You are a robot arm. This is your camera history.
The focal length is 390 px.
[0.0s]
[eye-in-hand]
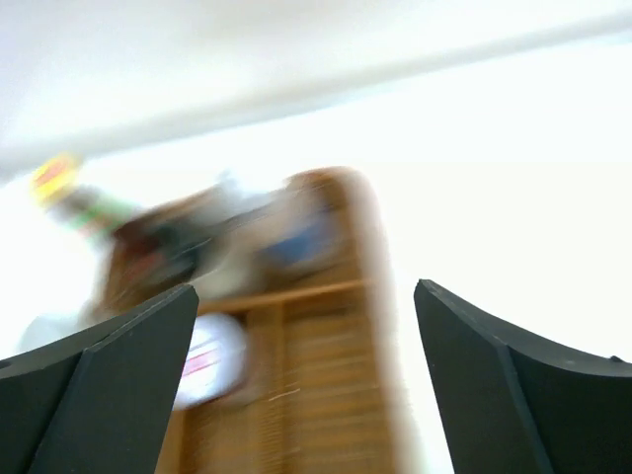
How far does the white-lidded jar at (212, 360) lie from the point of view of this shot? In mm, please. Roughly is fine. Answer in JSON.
{"result_mm": 284}

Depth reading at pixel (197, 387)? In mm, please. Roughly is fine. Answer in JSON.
{"result_mm": 280}

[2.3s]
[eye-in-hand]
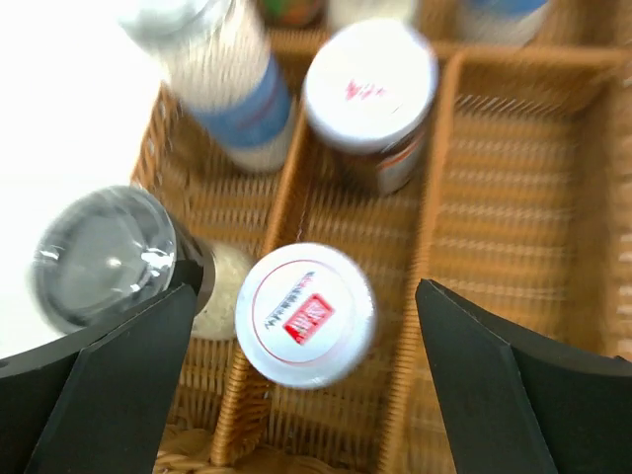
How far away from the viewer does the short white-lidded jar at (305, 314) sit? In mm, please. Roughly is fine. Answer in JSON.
{"result_mm": 165}

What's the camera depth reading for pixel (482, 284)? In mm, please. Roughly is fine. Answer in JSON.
{"result_mm": 245}

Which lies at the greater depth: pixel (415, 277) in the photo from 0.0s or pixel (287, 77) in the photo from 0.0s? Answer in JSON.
{"result": "pixel (287, 77) in the photo from 0.0s"}

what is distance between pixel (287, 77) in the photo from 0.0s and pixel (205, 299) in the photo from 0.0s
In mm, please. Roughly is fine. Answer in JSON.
{"result_mm": 306}

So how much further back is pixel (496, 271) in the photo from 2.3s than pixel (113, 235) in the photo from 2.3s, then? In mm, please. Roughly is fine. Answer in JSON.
{"result_mm": 93}

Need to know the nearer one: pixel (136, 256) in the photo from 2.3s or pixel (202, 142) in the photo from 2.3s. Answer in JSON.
{"result": "pixel (136, 256) in the photo from 2.3s"}

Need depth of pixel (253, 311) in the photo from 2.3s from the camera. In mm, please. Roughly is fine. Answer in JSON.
{"result_mm": 169}

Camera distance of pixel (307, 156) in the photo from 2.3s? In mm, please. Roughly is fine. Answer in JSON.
{"result_mm": 255}

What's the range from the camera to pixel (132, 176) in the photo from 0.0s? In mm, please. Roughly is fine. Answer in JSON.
{"result_mm": 552}

